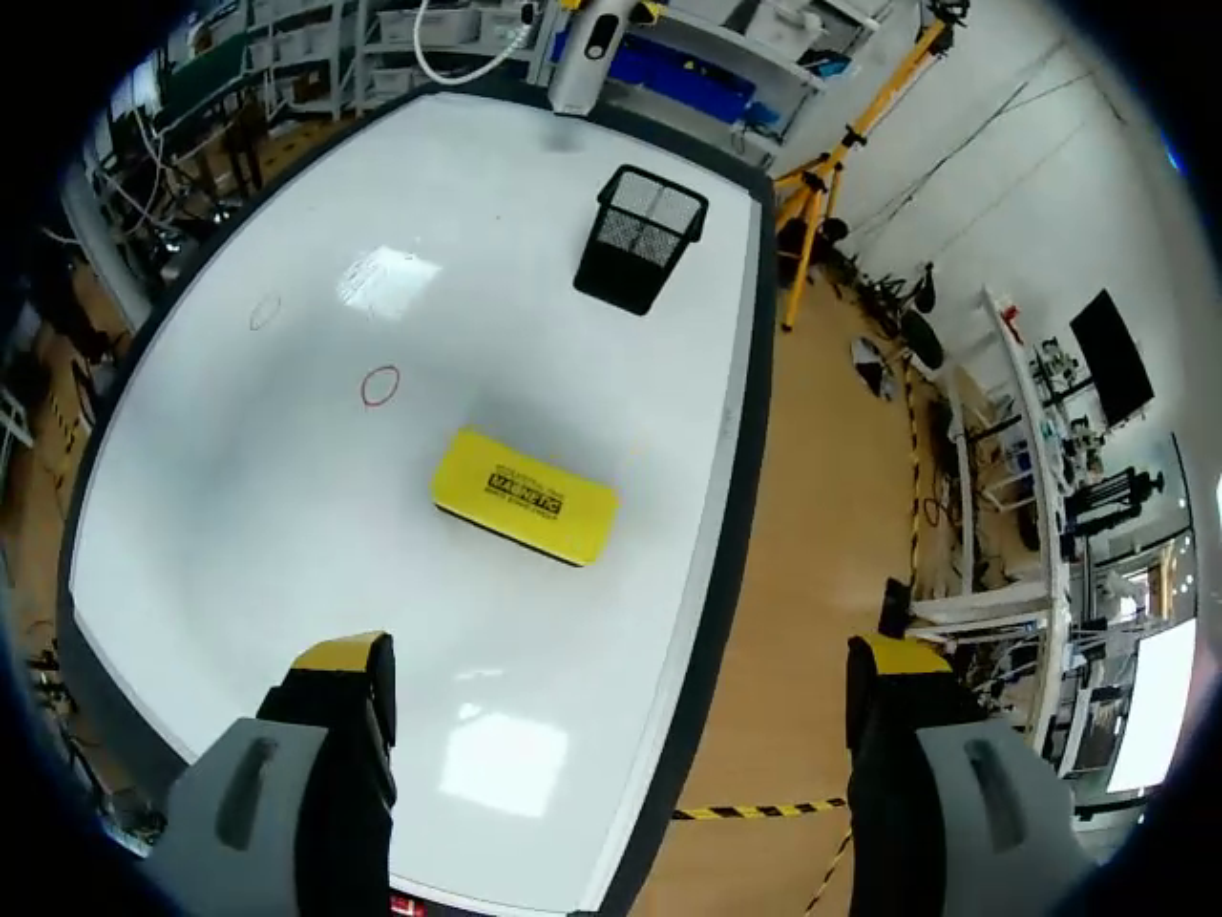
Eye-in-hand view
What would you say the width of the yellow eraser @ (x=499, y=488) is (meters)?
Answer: 0.050
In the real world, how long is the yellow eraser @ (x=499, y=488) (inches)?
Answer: 4.3
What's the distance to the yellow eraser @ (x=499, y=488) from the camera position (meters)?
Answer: 0.228
